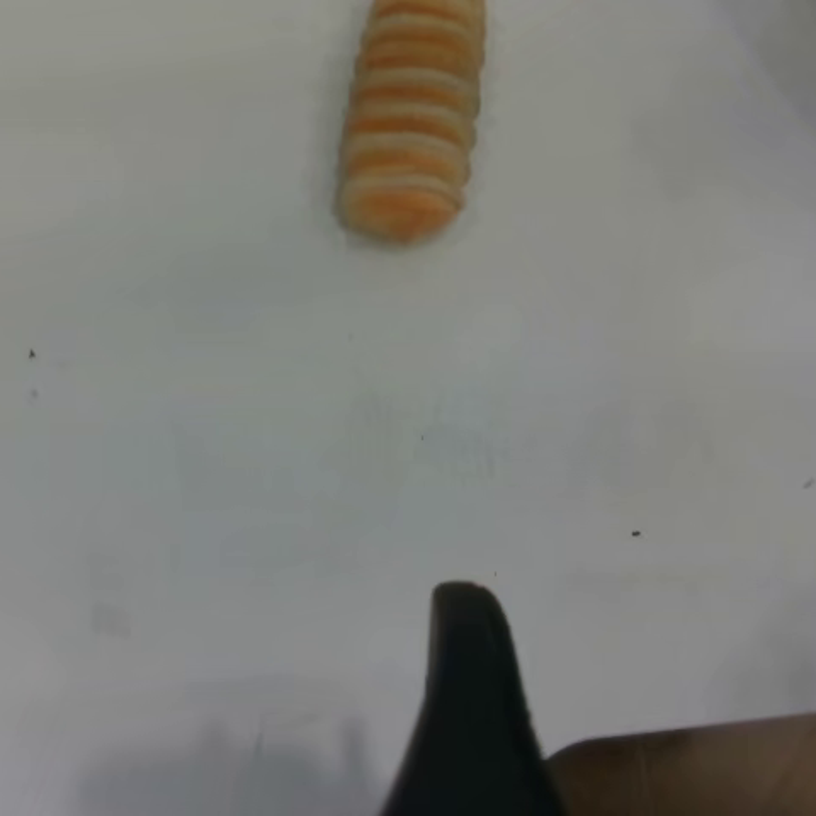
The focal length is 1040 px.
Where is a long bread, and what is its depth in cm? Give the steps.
Location: (413, 119)
Opposite edges: (347, 110), (475, 127)
Size in pixels = sqrt((475 - 347)^2 + (127 - 110)^2) = 129 px
Real size ≈ 6.3 cm
Depth = focal length * real size / size in pixels = 1040 * 6.3 / 129 = 50.8 cm
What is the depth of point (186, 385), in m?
0.51
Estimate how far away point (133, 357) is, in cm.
51.0
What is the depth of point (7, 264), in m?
0.52
